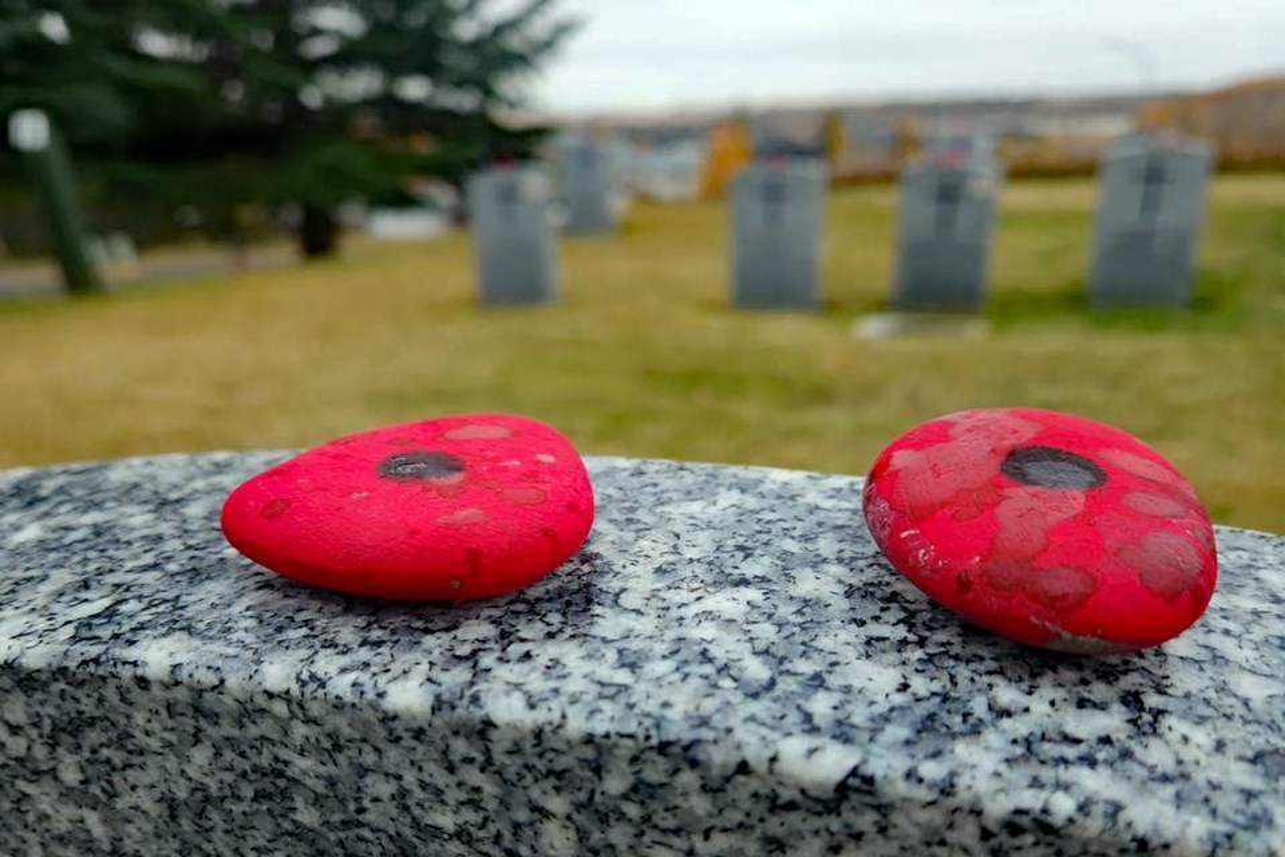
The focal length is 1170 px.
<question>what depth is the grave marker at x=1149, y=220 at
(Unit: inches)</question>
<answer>172.4</answer>
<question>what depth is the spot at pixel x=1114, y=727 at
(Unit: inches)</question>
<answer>32.5</answer>
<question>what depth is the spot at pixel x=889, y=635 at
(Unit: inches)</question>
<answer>36.5</answer>
